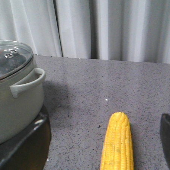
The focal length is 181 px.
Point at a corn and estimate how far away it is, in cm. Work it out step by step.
Pixel: (116, 144)
Opposite edges: (103, 140), (132, 140)
Span in pixels = 132 - 103 = 29 px
Actual span ~ 4.9 cm
Depth = focal length * actual span / span in pixels = 181 * 4.9 / 29 = 30.6 cm
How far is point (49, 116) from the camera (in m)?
0.423
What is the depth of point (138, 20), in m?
0.630
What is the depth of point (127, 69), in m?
0.627
